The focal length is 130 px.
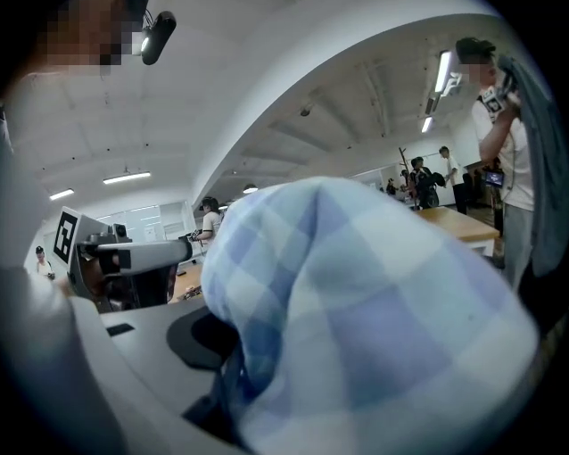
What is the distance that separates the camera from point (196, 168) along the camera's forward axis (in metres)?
3.780

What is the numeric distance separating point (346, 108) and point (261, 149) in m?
3.625

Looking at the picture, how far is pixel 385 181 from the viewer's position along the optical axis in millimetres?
6124

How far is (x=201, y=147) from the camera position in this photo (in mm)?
3155

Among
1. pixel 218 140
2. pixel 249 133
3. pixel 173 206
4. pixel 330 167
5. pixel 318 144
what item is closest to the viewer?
pixel 249 133

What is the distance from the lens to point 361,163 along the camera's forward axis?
6282mm

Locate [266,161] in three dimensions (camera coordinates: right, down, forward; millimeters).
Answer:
(-869, -3164, 6074)

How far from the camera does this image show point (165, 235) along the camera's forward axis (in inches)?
170.32

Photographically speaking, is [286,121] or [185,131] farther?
[286,121]

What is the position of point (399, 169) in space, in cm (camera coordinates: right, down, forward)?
(591.4, -299.4, 543.5)

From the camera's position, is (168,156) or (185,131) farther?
(168,156)

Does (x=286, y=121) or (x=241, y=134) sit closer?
(x=241, y=134)

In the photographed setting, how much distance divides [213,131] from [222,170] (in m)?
0.946

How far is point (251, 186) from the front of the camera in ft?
17.361

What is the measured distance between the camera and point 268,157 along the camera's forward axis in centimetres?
576.4

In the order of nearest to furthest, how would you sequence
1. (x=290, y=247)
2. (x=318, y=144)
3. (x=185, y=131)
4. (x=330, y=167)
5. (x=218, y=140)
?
(x=290, y=247) < (x=218, y=140) < (x=185, y=131) < (x=318, y=144) < (x=330, y=167)

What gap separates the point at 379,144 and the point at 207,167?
767.4cm

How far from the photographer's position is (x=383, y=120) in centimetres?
386.9

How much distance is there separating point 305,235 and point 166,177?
652.4 cm

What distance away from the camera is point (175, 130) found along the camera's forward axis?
2734 millimetres

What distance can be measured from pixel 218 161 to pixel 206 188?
158.0 cm

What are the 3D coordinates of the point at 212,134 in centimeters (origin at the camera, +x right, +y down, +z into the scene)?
(-163.1, -214.6, 249.4)

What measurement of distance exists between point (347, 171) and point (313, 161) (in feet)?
7.120
